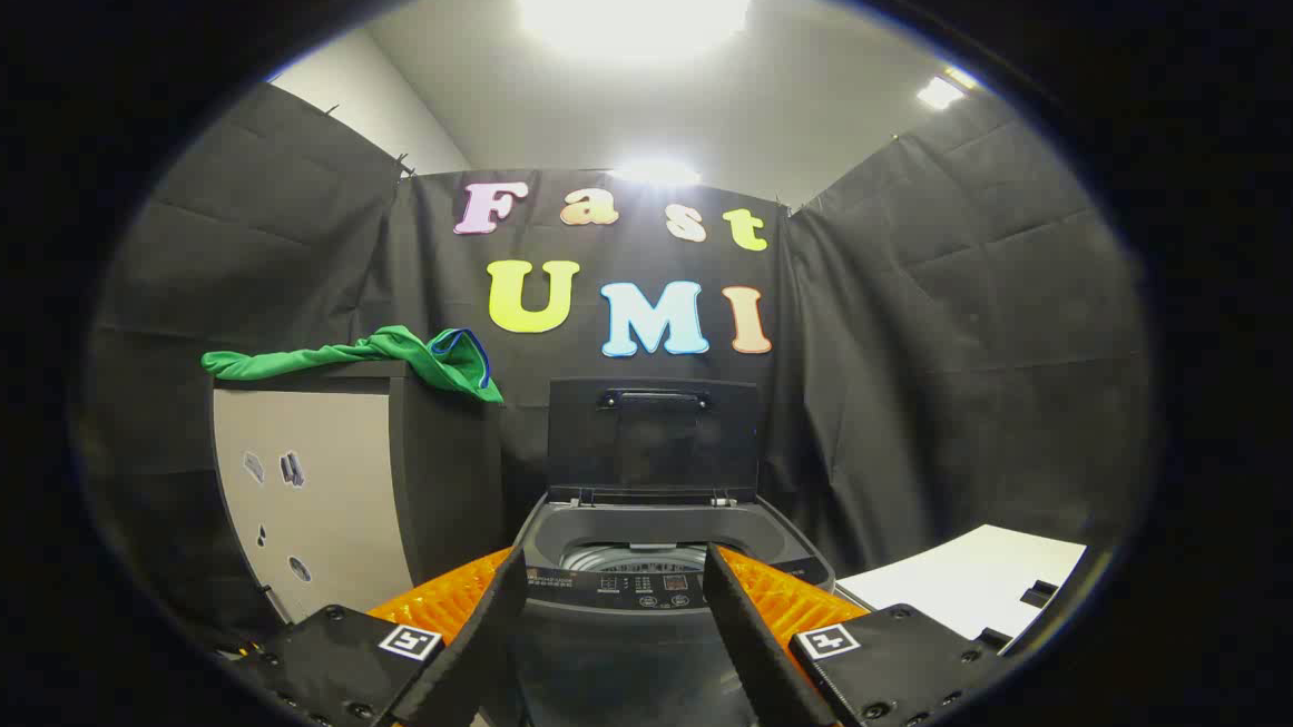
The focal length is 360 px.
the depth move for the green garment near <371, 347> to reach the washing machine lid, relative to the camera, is farther
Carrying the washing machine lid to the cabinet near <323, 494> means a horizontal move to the left in the frame.
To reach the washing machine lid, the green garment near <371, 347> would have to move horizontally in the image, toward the right.
